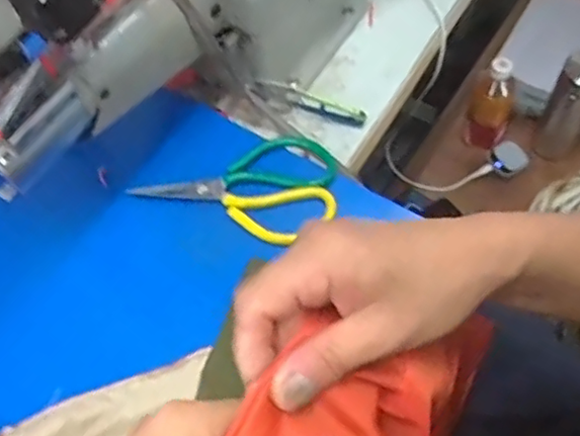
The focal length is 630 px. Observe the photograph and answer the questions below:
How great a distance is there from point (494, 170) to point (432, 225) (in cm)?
80.1

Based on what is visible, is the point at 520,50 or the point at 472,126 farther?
the point at 520,50

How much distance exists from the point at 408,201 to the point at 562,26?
0.560m

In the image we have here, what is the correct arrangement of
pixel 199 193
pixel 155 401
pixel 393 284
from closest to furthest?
pixel 393 284 < pixel 155 401 < pixel 199 193

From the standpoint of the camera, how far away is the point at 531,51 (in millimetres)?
1347

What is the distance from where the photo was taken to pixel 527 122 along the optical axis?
1.102 m

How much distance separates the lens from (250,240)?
1.887ft

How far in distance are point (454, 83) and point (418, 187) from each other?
63.9cm

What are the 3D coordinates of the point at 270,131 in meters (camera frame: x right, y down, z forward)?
(-0.020, -0.091, 0.655)

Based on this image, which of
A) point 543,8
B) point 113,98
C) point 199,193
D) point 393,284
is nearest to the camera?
point 393,284

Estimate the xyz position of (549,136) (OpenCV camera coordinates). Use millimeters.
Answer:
(454, -144, 1087)

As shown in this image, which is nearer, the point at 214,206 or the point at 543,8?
the point at 214,206

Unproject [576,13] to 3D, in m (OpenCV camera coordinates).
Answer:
(0.578, -0.412, 1.248)

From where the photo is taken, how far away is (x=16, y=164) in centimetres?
46.4

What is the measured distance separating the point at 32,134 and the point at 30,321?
25.4cm

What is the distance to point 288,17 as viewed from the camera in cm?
68.1

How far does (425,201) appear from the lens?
3.495 ft

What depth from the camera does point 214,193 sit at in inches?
23.47

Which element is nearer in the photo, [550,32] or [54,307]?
[54,307]

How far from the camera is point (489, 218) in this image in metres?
0.328

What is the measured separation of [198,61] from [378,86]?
200 mm

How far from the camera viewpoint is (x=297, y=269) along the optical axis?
288 mm

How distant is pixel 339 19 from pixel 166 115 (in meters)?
0.227
